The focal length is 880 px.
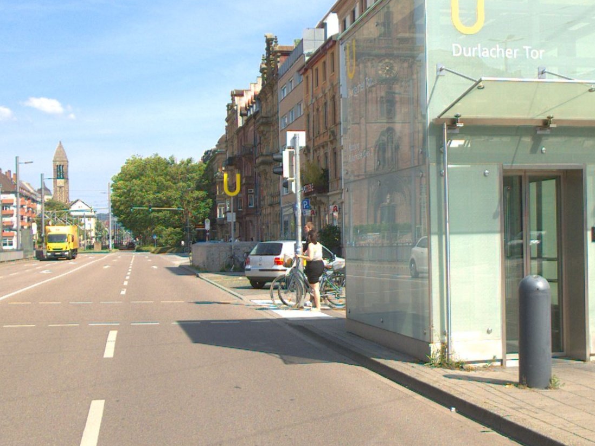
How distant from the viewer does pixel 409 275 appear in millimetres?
10242

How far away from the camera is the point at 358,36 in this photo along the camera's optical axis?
12.2 meters

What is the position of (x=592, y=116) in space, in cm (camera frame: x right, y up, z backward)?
(332, 115, -977)

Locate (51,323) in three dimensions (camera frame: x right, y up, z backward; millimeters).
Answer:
(-4301, -1682, -15459)

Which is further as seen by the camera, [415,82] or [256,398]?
[415,82]

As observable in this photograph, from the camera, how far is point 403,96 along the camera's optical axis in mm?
10304

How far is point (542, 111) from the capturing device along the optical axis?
9638 millimetres

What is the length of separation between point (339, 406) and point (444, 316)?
2.24m

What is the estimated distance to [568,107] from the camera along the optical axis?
31.2 ft

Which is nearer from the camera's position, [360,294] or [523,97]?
[523,97]

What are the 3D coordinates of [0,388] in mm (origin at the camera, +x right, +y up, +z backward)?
(-3029, -1610, -8996)

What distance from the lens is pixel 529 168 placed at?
9748 mm

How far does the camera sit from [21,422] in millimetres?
7463

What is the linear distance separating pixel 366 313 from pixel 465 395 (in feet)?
14.1

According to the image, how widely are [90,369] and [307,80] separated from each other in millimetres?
65510

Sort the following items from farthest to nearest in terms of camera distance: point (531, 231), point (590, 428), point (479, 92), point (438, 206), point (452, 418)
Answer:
point (531, 231) → point (438, 206) → point (479, 92) → point (452, 418) → point (590, 428)

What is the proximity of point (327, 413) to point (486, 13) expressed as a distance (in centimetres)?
473

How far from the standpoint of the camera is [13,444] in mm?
6611

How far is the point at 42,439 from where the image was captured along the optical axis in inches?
265

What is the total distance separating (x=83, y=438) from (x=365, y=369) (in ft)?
13.1

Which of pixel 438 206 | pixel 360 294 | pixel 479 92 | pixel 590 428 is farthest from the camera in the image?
pixel 360 294

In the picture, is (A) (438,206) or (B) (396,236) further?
(B) (396,236)

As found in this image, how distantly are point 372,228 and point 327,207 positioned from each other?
55029 millimetres
